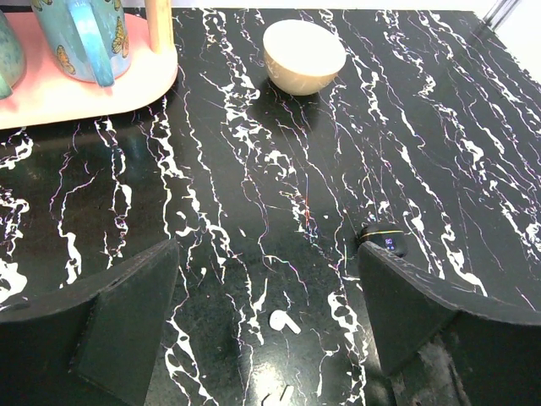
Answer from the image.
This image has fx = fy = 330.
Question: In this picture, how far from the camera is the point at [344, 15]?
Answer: ~24.2 in

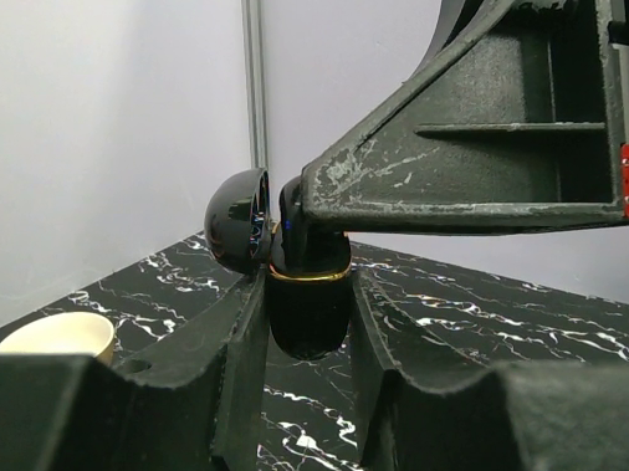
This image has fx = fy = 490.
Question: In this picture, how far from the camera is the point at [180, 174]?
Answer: ~33.6 in

